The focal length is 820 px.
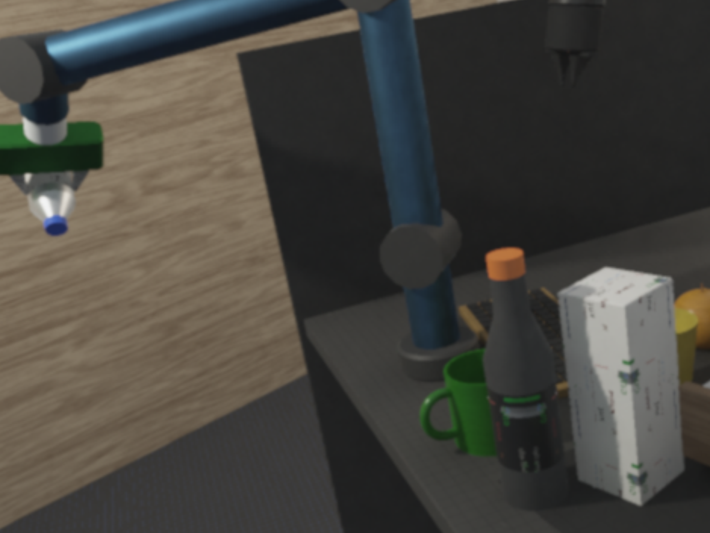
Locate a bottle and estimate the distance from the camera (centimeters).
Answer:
(523, 392), 68.3 centimeters

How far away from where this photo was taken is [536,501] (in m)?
0.716

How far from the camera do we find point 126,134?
2.700 meters

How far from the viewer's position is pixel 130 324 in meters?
2.793

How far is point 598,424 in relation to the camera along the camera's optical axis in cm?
70.6

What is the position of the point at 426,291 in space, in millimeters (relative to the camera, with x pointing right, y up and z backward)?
(85, -30, -976)

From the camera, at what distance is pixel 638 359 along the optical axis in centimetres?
66.3

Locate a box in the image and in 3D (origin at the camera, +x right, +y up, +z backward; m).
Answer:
[622, 382], at (0.221, -0.095, -0.668)

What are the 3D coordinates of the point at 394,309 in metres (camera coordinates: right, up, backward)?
(0.060, -0.066, -1.250)

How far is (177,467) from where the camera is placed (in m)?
2.763

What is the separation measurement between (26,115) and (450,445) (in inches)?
25.94

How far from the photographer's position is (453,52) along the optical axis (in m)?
1.242

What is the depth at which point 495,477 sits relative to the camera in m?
0.779
